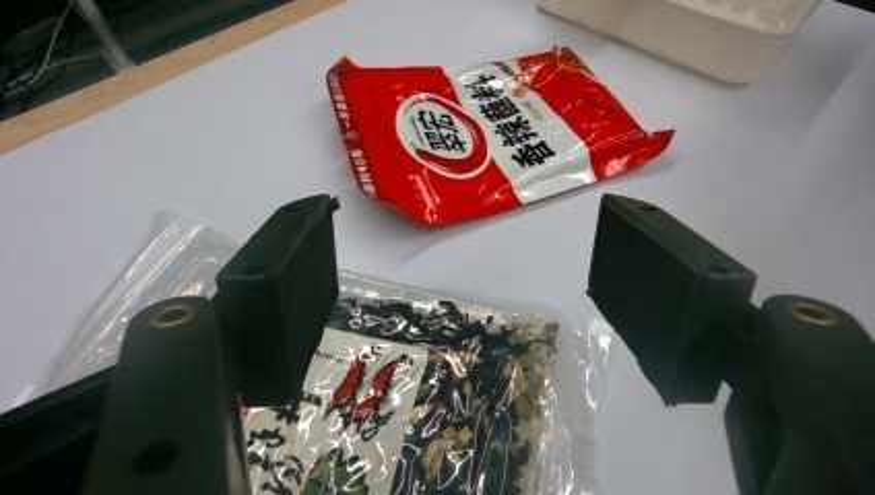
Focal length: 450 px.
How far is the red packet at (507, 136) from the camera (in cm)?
30.7
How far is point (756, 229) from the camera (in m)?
0.285
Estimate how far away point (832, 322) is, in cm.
6.8
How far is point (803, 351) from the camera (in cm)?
6.2
